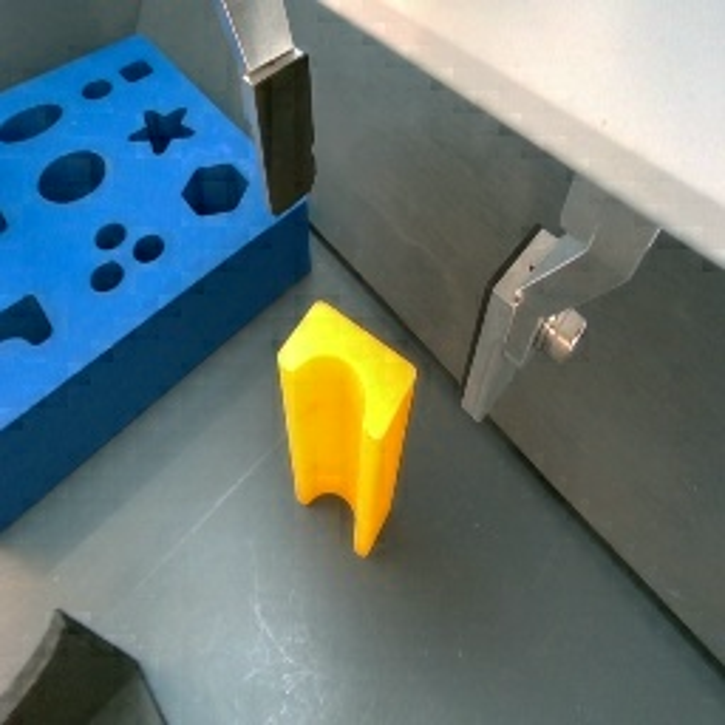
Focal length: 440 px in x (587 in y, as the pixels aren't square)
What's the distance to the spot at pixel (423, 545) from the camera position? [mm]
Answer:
About 241 mm
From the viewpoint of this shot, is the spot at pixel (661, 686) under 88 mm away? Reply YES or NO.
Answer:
NO
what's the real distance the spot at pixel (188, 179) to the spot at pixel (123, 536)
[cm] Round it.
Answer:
About 17 cm
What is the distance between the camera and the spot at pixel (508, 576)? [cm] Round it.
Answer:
About 23 cm
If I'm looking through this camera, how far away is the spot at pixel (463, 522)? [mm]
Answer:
About 247 mm
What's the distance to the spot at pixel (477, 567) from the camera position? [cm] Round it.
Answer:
About 24 cm
